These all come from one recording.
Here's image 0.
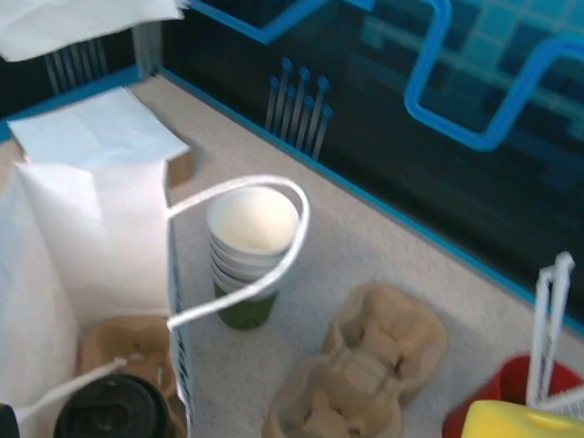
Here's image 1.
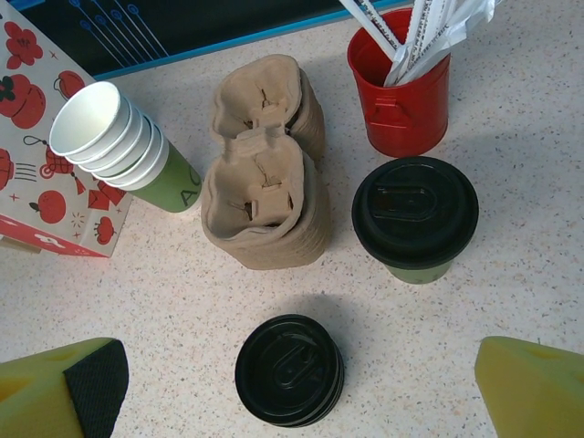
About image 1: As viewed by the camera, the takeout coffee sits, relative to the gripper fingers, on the right.
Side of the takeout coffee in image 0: left.
